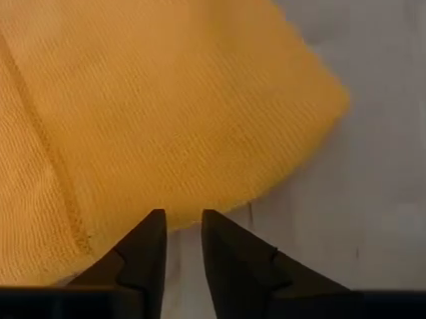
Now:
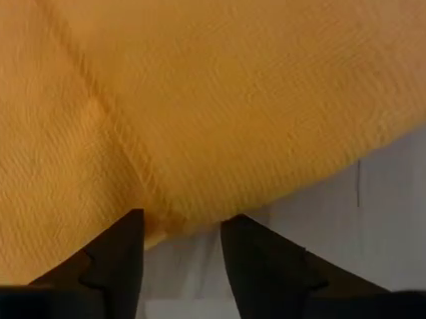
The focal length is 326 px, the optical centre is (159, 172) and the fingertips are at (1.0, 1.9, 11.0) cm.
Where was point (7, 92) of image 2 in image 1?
[0, 153]
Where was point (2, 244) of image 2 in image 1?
out of view
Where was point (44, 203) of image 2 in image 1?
[9, 228]
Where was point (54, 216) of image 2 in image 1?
[14, 239]
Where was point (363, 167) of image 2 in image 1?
[253, 209]
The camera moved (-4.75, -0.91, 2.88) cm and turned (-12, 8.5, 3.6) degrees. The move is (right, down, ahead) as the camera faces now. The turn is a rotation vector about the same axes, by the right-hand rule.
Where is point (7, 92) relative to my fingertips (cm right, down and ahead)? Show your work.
In image 1: (0, 153)
Lens distortion: small
Without the rotation = (0, 153) rotated by (12, -8.5, -3.6) degrees = (-75, 91)
Disparity in x = -75 - 7 = -82 px
Pixels from centre = -75 - 159 = -234 px
Depth = (focal length * move right - pixels from centre * move ahead) / disparity = (326 * (-4.75) - (-234) * 2.88) / (-82) = (-1548.5 - (-673.92)) / (-82) = -874.58 / (-82) = 10.7 cm
Right of the camera = (x - centre x) * depth / focal length = (7 - 159) * 10.7 / 326 = -5.0 cm
Down from the camera = (y - centre y) * depth / focal length = (92 - 172) * 10.7 / 326 = -2.6 cm
From the fingertips = (right, down, depth) - fingertips = (-5.0, -2.6, 10.7) - (1.0, 1.9, 11.0) = (-6.0, -4.5, -0.3) cm
Would closing now pinch that exact spot? no
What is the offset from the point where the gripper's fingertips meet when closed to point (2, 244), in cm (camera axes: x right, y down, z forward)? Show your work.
In image 1: out of view, so can't triangulate
Depth by eye: about 10.4 cm
Right of the camera = (x - centre x) * depth / focal length = (2 - 159) * 10.4 / 326 = -5.0 cm
Down from the camera = (y - centre y) * depth / focal length = (244 - 172) * 10.4 / 326 = 2.3 cm
From the fingertips = (right, down, depth) - fingertips = (-5.0, 2.3, 10.4) - (1.0, 1.9, 11.0) = (-6.0, 0.4, -0.6) cm
Would closing now pinch that exact spot? no
